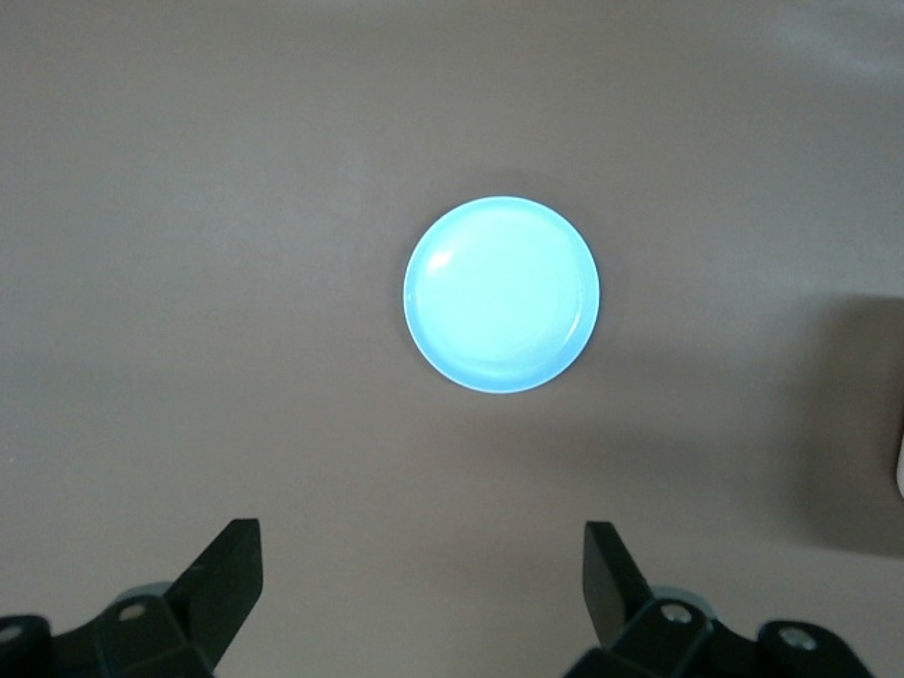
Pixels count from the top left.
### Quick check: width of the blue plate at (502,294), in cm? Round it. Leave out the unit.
19

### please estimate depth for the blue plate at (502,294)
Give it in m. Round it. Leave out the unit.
0.53

